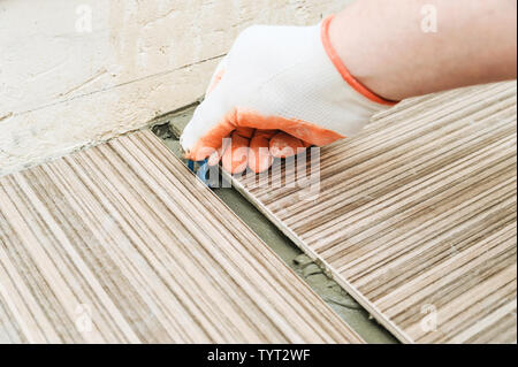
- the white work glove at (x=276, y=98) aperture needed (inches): 4.2
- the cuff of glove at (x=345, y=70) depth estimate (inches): 22.6
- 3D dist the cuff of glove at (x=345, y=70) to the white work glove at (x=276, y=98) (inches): 2.4
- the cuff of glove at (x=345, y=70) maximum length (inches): 3.1
